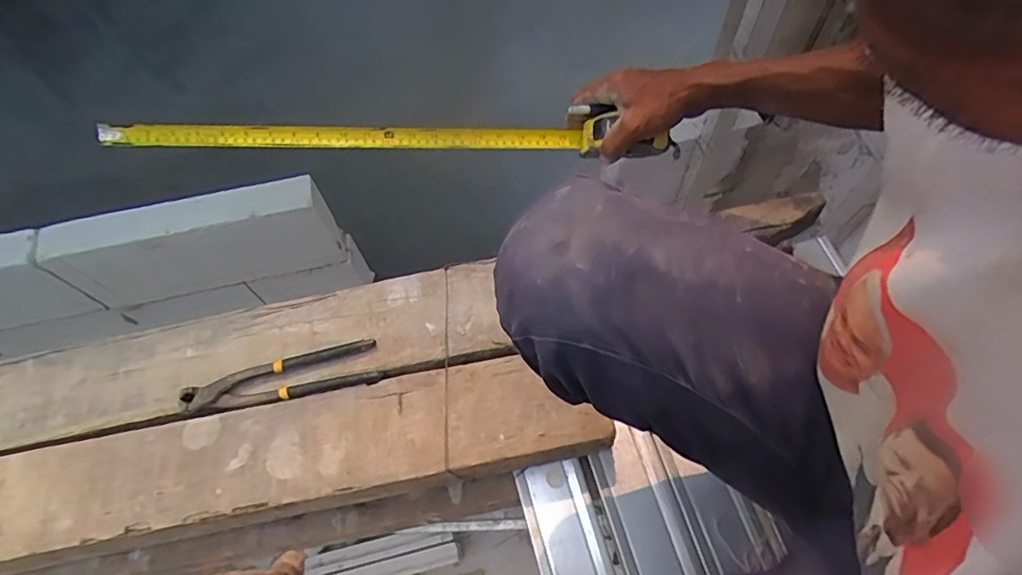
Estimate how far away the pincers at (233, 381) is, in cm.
64.0
